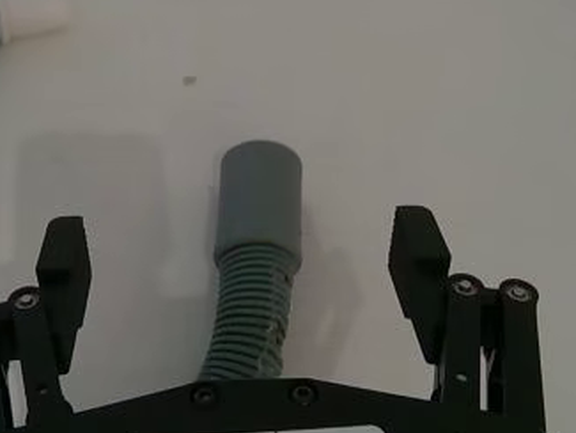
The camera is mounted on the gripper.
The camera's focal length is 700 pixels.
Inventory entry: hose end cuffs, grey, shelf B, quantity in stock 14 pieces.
How far from the camera would you say the surface at (x=272, y=0) is?
It's roughly 0.27 m from the lens.

Quick one: depth of the surface at (x=61, y=350)?
Estimated at 0.14 m.

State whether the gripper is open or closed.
It is open.

How far away from the viewer does the surface at (x=132, y=199) sit?
Somewhere near 0.22 m.

For the surface at (x=163, y=146) and the white worktop at (x=564, y=109), whose distance to the camera is larger?
The white worktop at (x=564, y=109), I'd say.

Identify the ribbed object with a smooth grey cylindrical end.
A flexible corrugated hose.

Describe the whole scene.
A grey-green ribbed hose with a smooth cylindrical end lies on a plain pale surface, between the two black fingers of a gripper. A small dark speck is on the surface beyond it, and part of a pale object shows in the top left corner.

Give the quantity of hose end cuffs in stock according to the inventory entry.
The inventory entry lists 14 pieces in stock.

